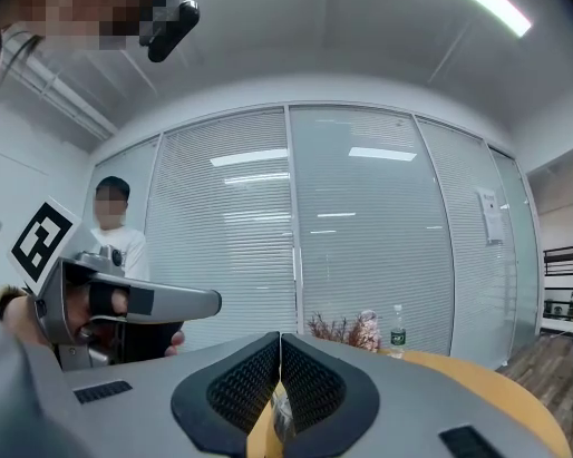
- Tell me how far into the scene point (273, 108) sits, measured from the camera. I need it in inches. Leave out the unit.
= 45.9
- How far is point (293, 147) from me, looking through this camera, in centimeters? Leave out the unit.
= 108.3
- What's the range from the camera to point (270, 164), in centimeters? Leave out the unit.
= 105.8
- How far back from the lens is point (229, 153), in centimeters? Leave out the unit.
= 109.5
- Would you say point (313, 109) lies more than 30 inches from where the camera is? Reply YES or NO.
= YES
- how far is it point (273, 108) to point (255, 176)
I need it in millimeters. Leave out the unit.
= 612
